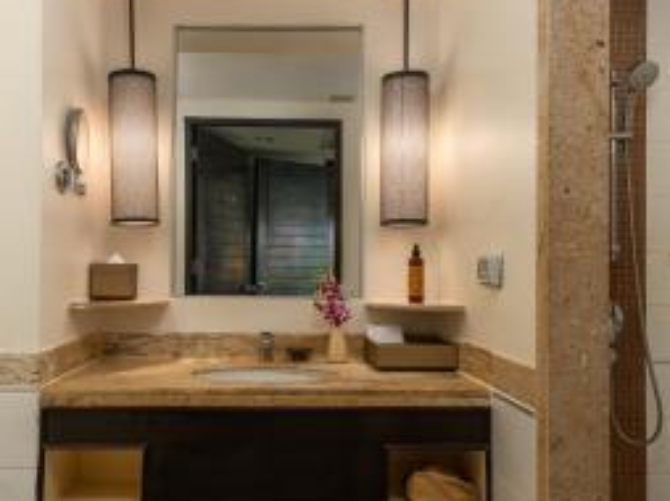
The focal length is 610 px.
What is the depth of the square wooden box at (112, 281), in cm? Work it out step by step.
Opposite edges: (87, 281), (138, 281)
Real size ~ 17.1 cm
Size in pixels = 138 - 87 = 51 px
Distance = focal length * real size / size in pixels = 610 * 17.1 / 51 = 204.5 cm
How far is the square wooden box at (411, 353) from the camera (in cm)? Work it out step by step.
Opposite edges: (363, 353), (459, 353)
Real size ~ 30.2 cm
Size in pixels = 459 - 363 = 96 px
Distance = focal length * real size / size in pixels = 610 * 30.2 / 96 = 191.9 cm
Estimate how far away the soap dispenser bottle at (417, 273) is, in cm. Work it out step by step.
Opposite edges: (416, 243), (416, 304)
Real size ~ 21.6 cm
Size in pixels = 304 - 243 = 61 px
Distance = focal length * real size / size in pixels = 610 * 21.6 / 61 = 216.0 cm
